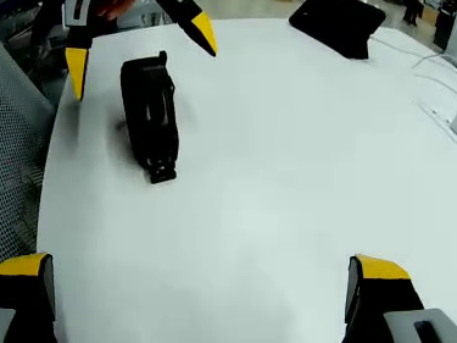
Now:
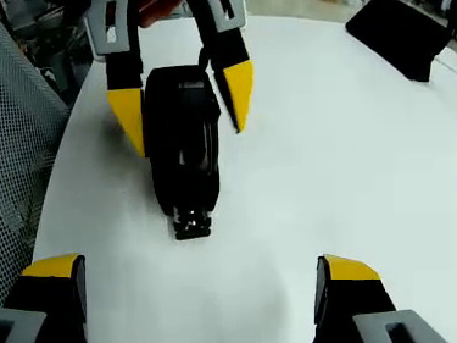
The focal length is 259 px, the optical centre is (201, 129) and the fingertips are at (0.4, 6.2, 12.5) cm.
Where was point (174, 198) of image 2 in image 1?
[147, 151]
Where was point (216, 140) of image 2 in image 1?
[174, 104]
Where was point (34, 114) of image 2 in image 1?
[27, 113]
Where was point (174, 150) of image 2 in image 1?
[143, 108]
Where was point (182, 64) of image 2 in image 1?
[146, 56]
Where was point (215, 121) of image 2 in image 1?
[170, 90]
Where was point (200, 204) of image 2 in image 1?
[166, 153]
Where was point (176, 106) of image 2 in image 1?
[141, 83]
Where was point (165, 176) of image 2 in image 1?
[140, 136]
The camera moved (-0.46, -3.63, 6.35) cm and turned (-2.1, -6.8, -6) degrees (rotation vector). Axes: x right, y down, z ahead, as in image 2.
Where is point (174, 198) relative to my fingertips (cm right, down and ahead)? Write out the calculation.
In image 1: (147, 151)
Lens distortion: small
With the camera's turn undone = (147, 151) rotated by (2.1, 6.8, 6) degrees = (177, 137)
Shift in y = 137 - 198 = -61 px
Pixels from centre = 137 - 129 = 8 px
Depth = (focal length * move down - pixels from centre * move ahead) / shift = (259 * (-3.63) - 8 * 6.35) / (-61) = (-940.17 - 50.8) / (-61) = -990.97 / (-61) = 16.2 cm
Right of the camera = (x - centre x) * depth / focal length = (174 - 201) * 16.2 / 259 = -1.7 cm
Down from the camera = (y - centre y) * depth / focal length = (198 - 129) * 16.2 / 259 = 4.3 cm
From the fingertips = (right, down, depth) - fingertips = (-1.7, 4.3, 16.2) - (0.4, 6.2, 12.5) = (-2.1, -1.9, 3.7) cm
Between the fingers? no
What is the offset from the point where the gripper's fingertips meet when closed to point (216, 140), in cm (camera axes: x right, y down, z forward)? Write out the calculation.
In image 1: (174, 104)
Lens distortion: small
With the camera's turn undone = (174, 104) rotated by (2.1, 6.8, 6) degrees = (208, 93)
Shift in y = 93 - 140 = -47 px
Pixels from centre = 93 - 129 = -36 px
Depth = (focal length * move down - pixels from centre * move ahead) / shift = (259 * (-3.63) - (-36) * 6.35) / (-47) = (-940.17 - (-228.6)) / (-47) = -711.57 / (-47) = 15.1 cm
Right of the camera = (x - centre x) * depth / focal length = (216 - 201) * 15.1 / 259 = 0.9 cm
Down from the camera = (y - centre y) * depth / focal length = (140 - 129) * 15.1 / 259 = 0.6 cm
From the fingertips = (right, down, depth) - fingertips = (0.9, 0.6, 15.1) - (0.4, 6.2, 12.5) = (0.5, -5.6, 2.6) cm
Between the fingers? no
